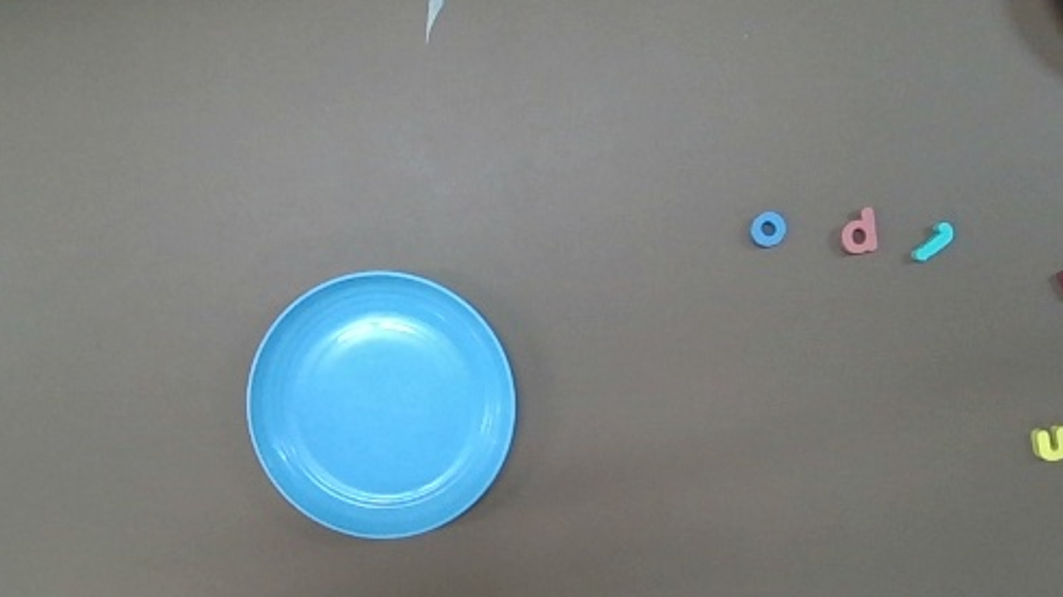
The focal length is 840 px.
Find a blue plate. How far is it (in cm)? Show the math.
Location: (377, 390)
Edge pixels: (247, 405), (514, 405)
Apparent size = 514 - 247 = 267 px
True size ≈ 19.5 cm
Distance = focal length × true size / apparent size = 840 × 19.5 / 267 = 61.3 cm
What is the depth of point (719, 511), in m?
0.633
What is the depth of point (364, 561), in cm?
64.5
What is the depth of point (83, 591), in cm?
65.5
